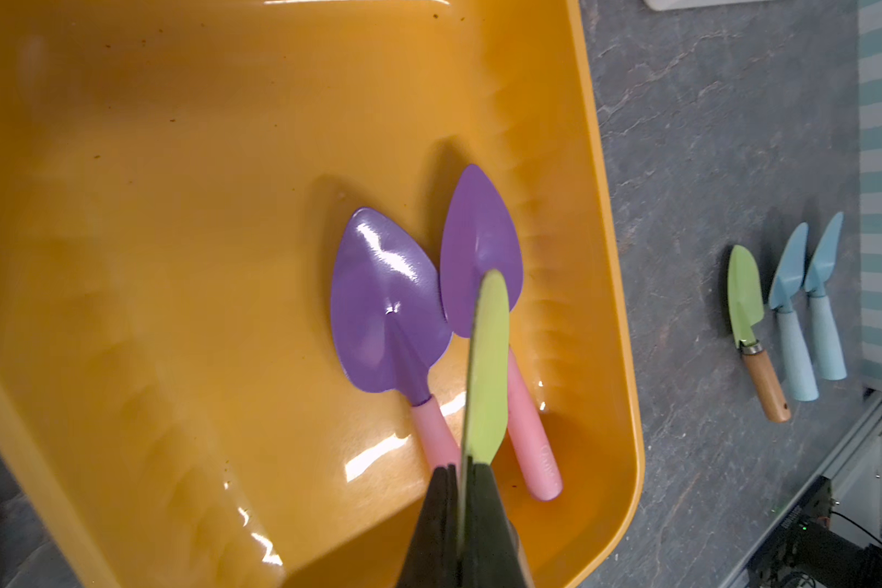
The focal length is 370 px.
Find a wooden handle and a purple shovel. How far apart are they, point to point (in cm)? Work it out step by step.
Wooden handle: pixel (764, 376), depth ≈ 39.8 cm
Purple shovel: pixel (392, 335), depth ≈ 22.0 cm
Gap across the image ≈ 37.8 cm
Depth gap = 39.8 − 22.0 = 17.8 cm
Straight-line distance = √(gap across the image² + depth gap²) = √(37.8² + 17.8²) = 41.8 cm
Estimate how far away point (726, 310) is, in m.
0.393
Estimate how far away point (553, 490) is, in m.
0.247
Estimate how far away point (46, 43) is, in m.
0.145
